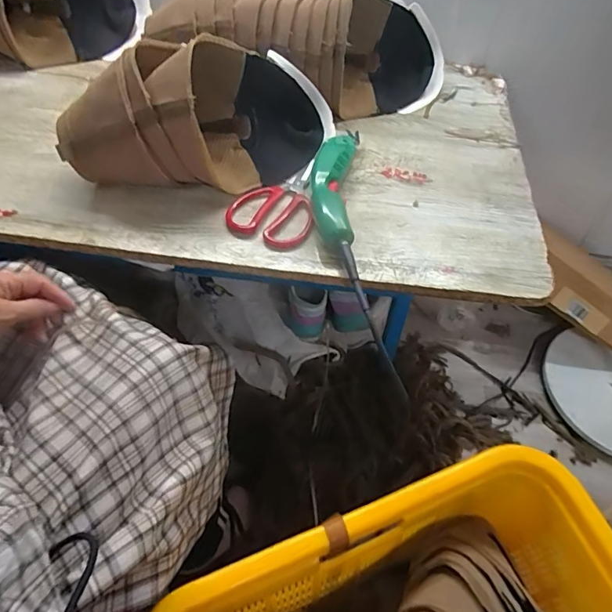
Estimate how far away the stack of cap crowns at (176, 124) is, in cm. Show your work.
Endpoints: (65, 110), (332, 131)
True size ≈ 34.9 cm
Size in the image = √((332 - 65)² + (131 - 110)²) = 268 px
Focal length ≈ 460 px
Distance = focal length × true size / size in the image = 460 × 34.9 / 268 = 59.9 cm
